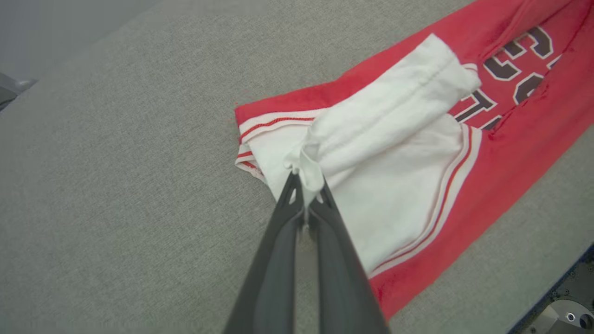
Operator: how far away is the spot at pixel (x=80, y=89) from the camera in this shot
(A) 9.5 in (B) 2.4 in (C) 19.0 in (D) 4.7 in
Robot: A
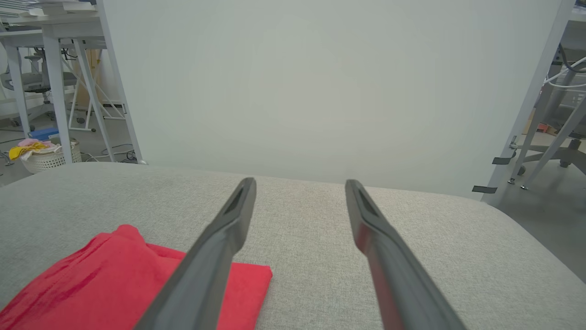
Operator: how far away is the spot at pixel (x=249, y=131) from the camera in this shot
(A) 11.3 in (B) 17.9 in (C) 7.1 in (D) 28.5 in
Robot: D
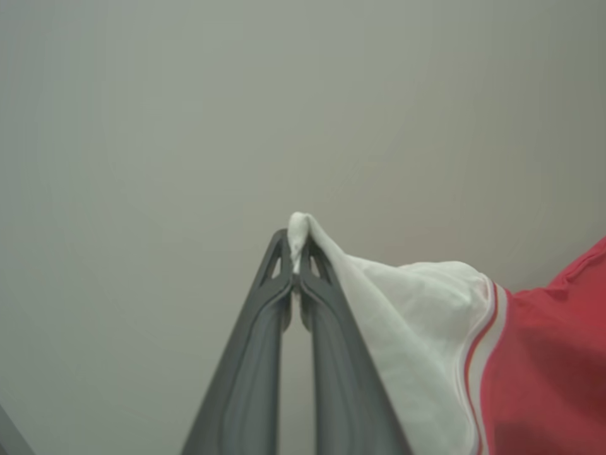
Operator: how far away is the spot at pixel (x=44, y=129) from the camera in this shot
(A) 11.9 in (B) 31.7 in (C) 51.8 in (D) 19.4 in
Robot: A
